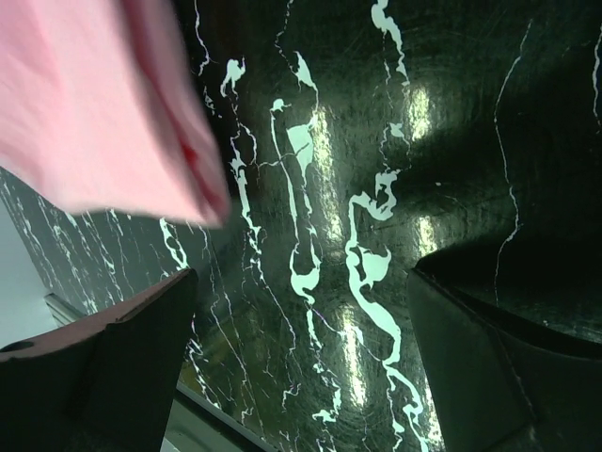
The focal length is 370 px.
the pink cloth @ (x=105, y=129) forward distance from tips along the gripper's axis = 0.086 metres.
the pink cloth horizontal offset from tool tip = 0.104 metres left.
